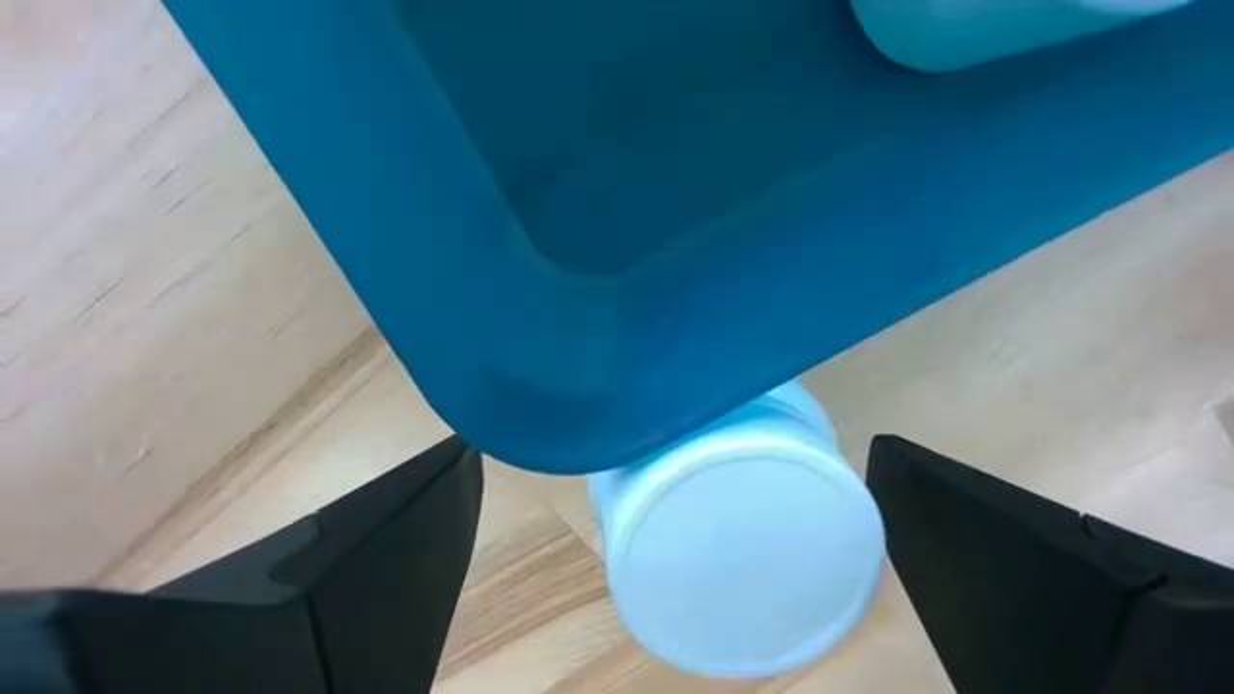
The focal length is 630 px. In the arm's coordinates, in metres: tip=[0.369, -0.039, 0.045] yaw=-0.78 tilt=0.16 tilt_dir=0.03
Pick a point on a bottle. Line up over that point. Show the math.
Bottle: pixel (739, 519)
Going straight down, the gripper lands at: (680, 465)
Offset right in the image ≈ 0.002 m
Offset up in the image ≈ 0.006 m (measured in the arm's xy plane; from this camera angle, the point appears below the landing spot)
Image right, in the arm's axes = (cos(yaw), sin(yaw)) = (cos(-0.78), sin(-0.78)) = (0.711, -0.703)
Image up, in the arm's axes = (-sin(yaw), cos(yaw)) = (0.703, 0.711)
Move = offset right · image right + offset up · image up = 0.002 · (0.711, -0.703) + 0.006 · (0.703, 0.711) = (0.006, 0.003) m
New position = tip + move = (0.369, -0.039) + (0.006, 0.003) = (0.375, -0.036) m
Length of the move = √(0.006² + 0.003²) = 0.007 m
Already lined up (within 0.02 m)? 0.007 < 0.02, so yes
